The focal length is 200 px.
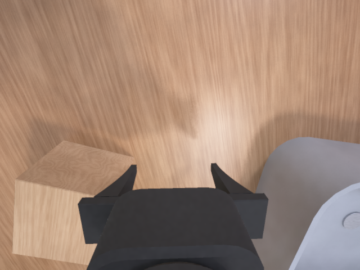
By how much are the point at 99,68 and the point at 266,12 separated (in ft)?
0.430

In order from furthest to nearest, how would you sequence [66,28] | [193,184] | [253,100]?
[193,184] > [253,100] > [66,28]

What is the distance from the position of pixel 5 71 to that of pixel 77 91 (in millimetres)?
52

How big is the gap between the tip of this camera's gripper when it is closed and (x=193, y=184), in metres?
0.056

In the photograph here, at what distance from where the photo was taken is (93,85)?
0.528 feet

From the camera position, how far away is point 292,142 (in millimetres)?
183

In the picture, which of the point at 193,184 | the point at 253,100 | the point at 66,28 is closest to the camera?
the point at 66,28

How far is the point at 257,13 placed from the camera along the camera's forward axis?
0.150 meters

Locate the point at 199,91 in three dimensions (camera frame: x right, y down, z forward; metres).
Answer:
(0.016, -0.036, 0.167)

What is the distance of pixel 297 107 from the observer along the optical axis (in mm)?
177

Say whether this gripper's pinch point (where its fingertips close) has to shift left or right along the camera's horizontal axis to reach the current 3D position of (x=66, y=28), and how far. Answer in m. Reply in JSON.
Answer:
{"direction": "left", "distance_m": 0.077}

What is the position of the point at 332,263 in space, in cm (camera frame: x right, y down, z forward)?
(18.3, 15.5, 24.6)

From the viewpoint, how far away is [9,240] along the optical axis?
8.27 inches

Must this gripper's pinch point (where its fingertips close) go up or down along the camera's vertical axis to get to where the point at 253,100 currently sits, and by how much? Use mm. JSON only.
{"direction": "up", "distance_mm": 53}

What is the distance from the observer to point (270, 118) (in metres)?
0.179

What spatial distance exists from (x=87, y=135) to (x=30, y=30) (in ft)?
0.277

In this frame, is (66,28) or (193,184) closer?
(66,28)

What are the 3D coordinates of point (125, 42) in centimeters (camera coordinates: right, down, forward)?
(-4.0, -6.8, 15.2)

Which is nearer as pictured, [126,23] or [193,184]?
[126,23]

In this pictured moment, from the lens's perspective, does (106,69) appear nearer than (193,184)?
Yes

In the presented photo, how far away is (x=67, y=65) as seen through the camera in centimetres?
15.5

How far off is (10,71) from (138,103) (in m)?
0.097

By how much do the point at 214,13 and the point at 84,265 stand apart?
11.04 inches

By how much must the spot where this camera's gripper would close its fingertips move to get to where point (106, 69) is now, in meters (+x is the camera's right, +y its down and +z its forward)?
(-0.052, -0.074, 0.005)

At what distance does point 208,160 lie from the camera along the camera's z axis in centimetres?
19.0

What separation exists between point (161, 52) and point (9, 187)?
184mm

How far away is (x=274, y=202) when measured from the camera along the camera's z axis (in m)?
0.173
